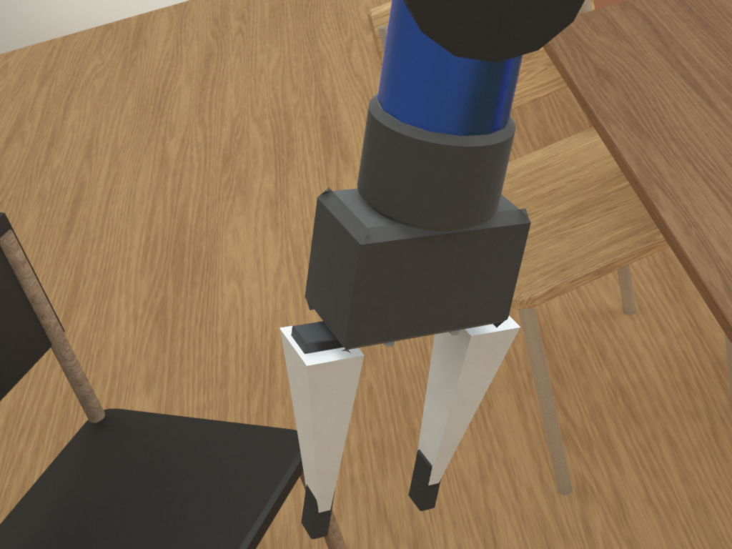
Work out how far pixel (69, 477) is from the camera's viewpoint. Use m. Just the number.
1.67
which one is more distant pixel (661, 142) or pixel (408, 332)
pixel (661, 142)
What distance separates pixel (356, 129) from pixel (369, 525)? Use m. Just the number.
1.72
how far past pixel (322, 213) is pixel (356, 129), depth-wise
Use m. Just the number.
3.04
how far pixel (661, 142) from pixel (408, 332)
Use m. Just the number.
1.03
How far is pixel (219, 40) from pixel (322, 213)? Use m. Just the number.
4.21
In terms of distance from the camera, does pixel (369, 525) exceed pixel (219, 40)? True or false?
false
